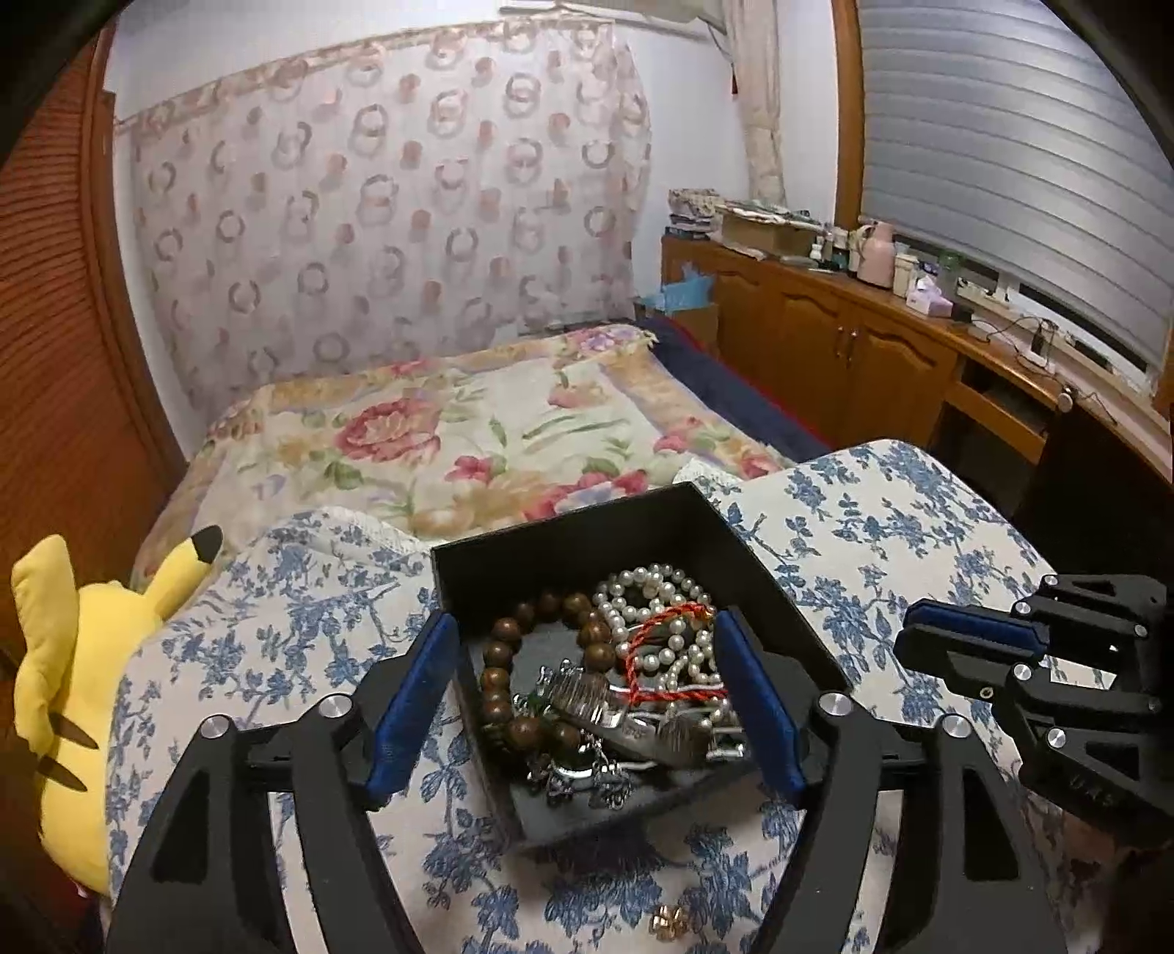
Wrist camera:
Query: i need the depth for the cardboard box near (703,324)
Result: 175.1 cm
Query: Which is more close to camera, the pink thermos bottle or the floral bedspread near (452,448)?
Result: The floral bedspread
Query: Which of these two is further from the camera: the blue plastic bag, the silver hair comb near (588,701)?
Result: The blue plastic bag
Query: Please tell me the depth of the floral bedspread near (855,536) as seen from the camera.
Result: 26.5 cm
